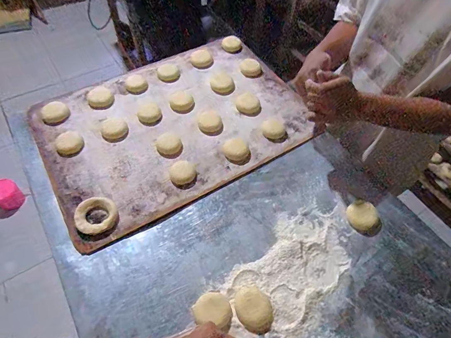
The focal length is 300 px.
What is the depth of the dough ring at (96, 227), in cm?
55.9
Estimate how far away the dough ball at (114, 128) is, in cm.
67.5
